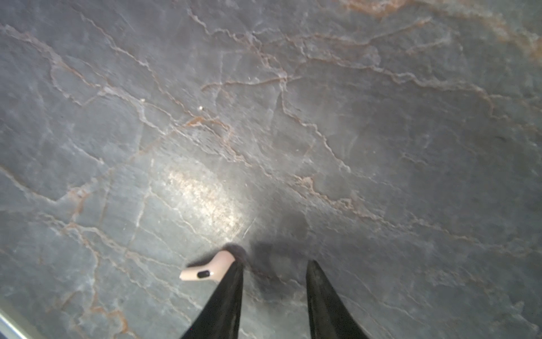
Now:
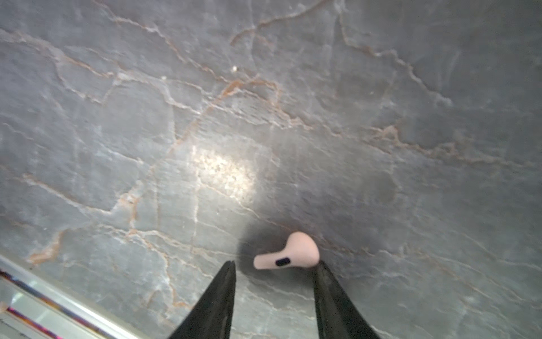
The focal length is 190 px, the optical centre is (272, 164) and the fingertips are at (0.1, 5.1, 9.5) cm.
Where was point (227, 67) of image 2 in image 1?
[195, 105]
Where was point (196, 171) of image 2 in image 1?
[149, 180]
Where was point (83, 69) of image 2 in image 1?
[75, 76]
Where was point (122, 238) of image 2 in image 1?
[59, 230]
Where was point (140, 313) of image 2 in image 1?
[51, 314]
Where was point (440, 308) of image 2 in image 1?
out of view
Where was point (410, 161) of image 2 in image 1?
[320, 207]
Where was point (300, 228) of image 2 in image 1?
[228, 248]
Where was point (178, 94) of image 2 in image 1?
[150, 115]
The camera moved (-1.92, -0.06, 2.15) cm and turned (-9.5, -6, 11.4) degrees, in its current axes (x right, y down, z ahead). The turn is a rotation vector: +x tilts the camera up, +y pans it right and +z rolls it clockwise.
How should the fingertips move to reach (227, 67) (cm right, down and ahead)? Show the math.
Same point in image 1: (195, 105)
Lens distortion: small
Corrected for the turn = (195, 105) rotated by (9.5, 6, -11.4) degrees = (200, 87)
Shift in x = 200 - 227 = -27 px
Pixels from centre = 200 - 272 = -72 px
Depth = (focal length * move right - pixels from centre * move ahead) / shift = (190 * (-1.92) - (-72) * 2.15) / (-27) = (-364.8 - (-154.8)) / (-27) = -210 / (-27) = 7.8 cm
Right of the camera ~ -1.8 cm
Down from the camera ~ -3.7 cm
Offset = (right, down, depth) - fingertips = (-1.8, -3.7, 7.8) - (0.1, 5.1, 9.5) = (-1.9, -8.8, -1.7) cm
Is that point where the fingertips would close? no
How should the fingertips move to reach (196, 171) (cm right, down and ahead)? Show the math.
Same point in image 1: (149, 180)
Lens distortion: small
Corrected for the turn = (149, 180) rotated by (9.5, 6, -11.4) degrees = (179, 169)
Shift in x = 179 - 196 = -17 px
Pixels from centre = 179 - 272 = -93 px
Depth = (focal length * move right - pixels from centre * move ahead) / shift = (190 * (-1.92) - (-93) * 2.15) / (-17) = (-364.8 - (-199.95)) / (-17) = -164.85 / (-17) = 9.7 cm
Right of the camera = (x - centre x) * depth / focal length = (196 - 272) * 9.7 / 190 = -3.9 cm
Down from the camera = (y - centre y) * depth / focal length = (171 - 164) * 9.7 / 190 = 0.4 cm
Offset = (right, down, depth) - fingertips = (-3.9, 0.4, 9.7) - (0.1, 5.1, 9.5) = (-4.0, -4.7, 0.2) cm
Is that point where the fingertips would close? no
